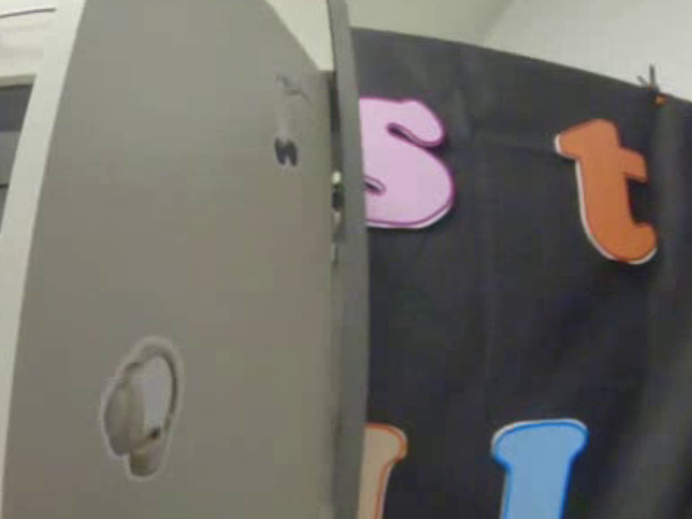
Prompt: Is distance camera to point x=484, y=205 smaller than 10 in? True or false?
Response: False

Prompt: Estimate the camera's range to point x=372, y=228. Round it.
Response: 31 in

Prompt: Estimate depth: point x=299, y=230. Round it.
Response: 13 in

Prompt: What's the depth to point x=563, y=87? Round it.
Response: 37 in

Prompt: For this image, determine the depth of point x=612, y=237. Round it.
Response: 33 in

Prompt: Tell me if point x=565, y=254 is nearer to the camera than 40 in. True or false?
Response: True

